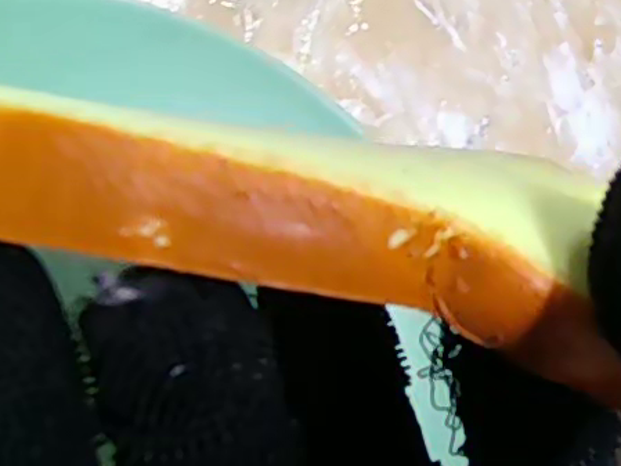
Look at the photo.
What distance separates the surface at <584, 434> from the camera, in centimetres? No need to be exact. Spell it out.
Ten centimetres

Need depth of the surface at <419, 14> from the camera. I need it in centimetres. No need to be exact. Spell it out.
Thirty centimetres

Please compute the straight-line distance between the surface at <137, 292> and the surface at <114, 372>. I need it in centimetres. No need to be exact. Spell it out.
One centimetre

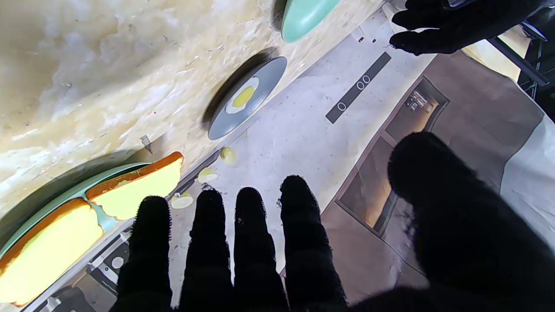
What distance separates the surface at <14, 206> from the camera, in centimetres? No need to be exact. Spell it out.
Eighteen centimetres

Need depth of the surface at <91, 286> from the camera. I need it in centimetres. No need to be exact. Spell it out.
Forty-three centimetres

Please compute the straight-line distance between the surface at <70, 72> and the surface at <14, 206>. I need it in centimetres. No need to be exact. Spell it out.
Thirteen centimetres

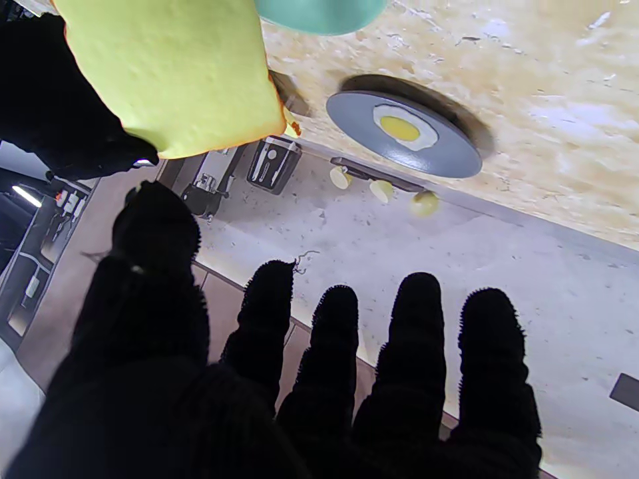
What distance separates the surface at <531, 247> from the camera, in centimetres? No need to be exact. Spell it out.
Fifty-seven centimetres

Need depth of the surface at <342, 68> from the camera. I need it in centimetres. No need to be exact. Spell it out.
Thirty-six centimetres

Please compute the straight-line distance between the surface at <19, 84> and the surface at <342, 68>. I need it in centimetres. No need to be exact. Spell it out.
Twenty-six centimetres

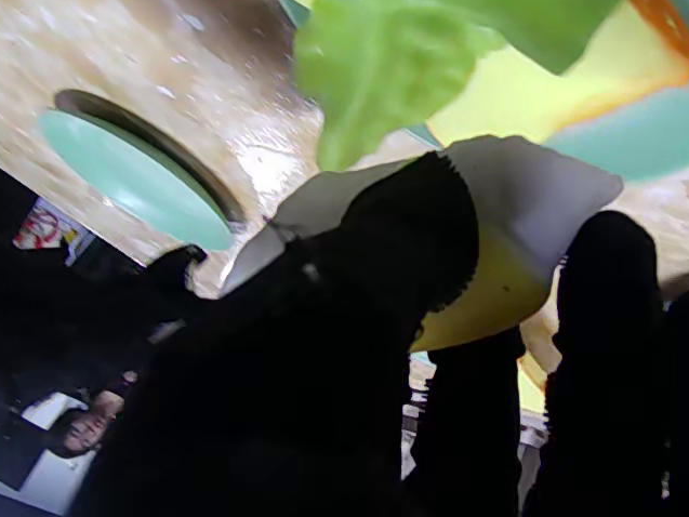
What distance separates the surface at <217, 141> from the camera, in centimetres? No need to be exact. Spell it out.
Forty-two centimetres

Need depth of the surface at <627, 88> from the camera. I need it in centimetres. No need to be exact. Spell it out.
Eighteen centimetres

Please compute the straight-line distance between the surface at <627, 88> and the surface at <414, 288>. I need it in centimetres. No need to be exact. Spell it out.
Fourteen centimetres

